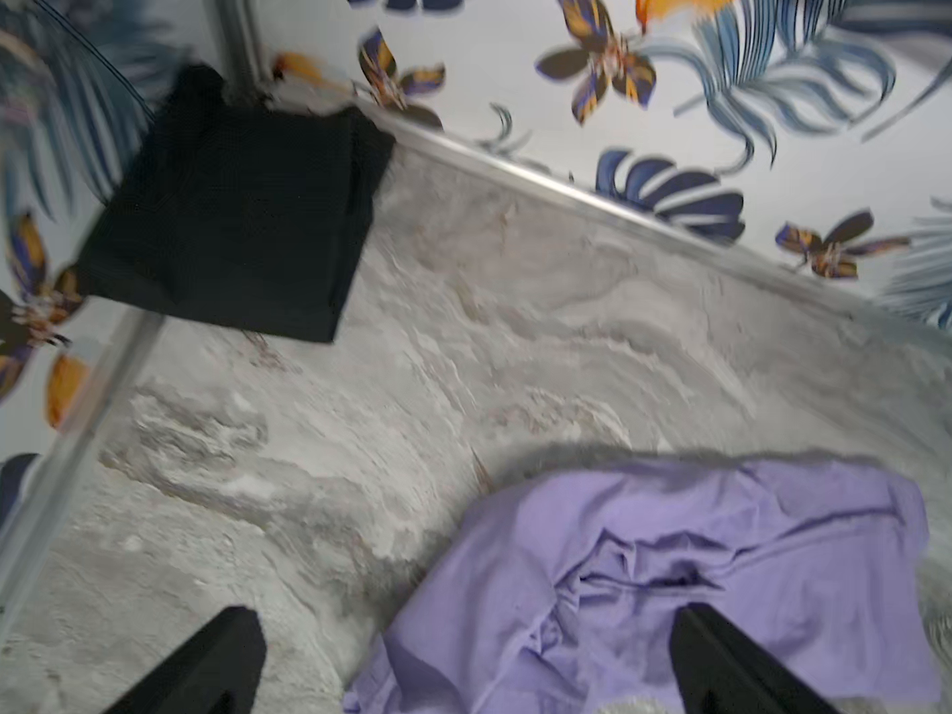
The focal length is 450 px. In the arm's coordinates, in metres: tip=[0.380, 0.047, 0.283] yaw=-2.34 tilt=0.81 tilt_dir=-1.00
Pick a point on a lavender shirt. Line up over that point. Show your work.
Lavender shirt: pixel (529, 633)
Spot straight below the gripper: (384, 563)
Offset right in the picture ~ 0.098 m
Offset up in the picture ~ -0.040 m
Picture right, in the arm's axes = (cos(yaw), sin(yaw)) = (cos(-2.34), sin(-2.34)) = (-0.696, -0.718)
Picture up, in the arm's axes = (-sin(yaw), cos(yaw)) = (0.718, -0.696)
Move = offset right * picture right + offset up * picture up = 0.098 * (-0.696, -0.718) + (-0.040) * (0.718, -0.696) = (-0.097, -0.043) m
Goal = tip + move = (0.380, 0.047) + (-0.097, -0.043) = (0.283, 0.004) m
Distance to move = sqrt((-0.097)**2 + (-0.043)**2) = 0.106 m
Lined up to begin with (within 0.02 m)? 0.106 >= 0.02, so no
